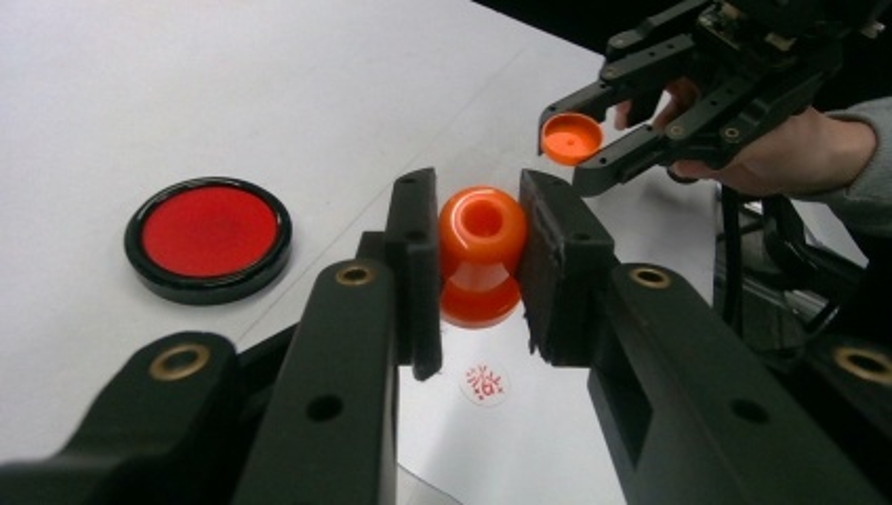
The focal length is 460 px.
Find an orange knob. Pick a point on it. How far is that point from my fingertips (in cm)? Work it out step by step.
Where the fingertips would meet: pixel (466, 232), depth ≈ 10.8 cm
Orange knob: pixel (480, 215), depth ≈ 10.1 cm
Ahead = object depth - fingertip depth = 10.1 - 10.8 = -0.7 cm
Right of the fingertips ≈ 0.3 cm
Down from the fingertips ≈ -0.4 cm
Total distance = √(ahead² + right² + down²) = √((-0.7)² + 0.3² + (-0.4)²) = 0.9 cm
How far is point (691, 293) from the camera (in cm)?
7.1
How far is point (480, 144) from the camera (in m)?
0.318
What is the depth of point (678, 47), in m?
0.218
